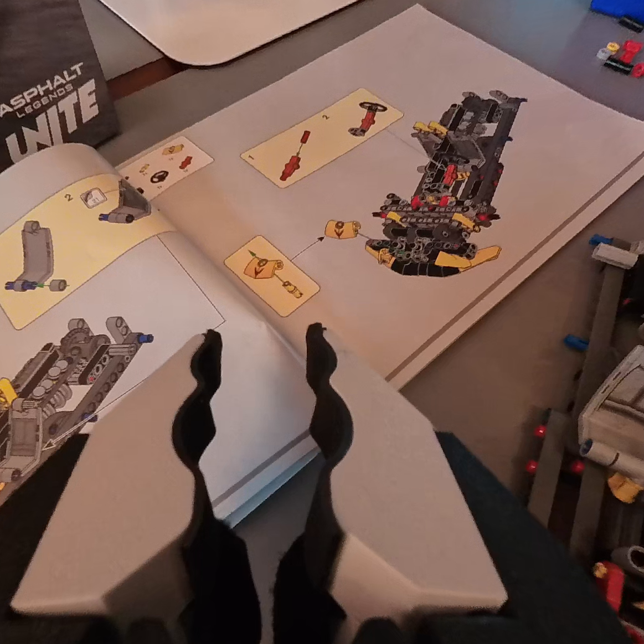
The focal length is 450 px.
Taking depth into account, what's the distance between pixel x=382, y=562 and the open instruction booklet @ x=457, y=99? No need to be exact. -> approximately 301mm
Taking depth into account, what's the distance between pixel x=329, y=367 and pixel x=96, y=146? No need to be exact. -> approximately 221mm
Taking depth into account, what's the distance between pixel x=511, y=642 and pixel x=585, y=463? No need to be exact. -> approximately 137mm
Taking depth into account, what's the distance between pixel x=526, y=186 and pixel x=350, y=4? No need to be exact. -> approximately 199mm
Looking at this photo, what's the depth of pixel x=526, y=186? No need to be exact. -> approximately 269mm
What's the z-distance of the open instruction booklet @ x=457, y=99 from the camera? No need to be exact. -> approximately 307mm
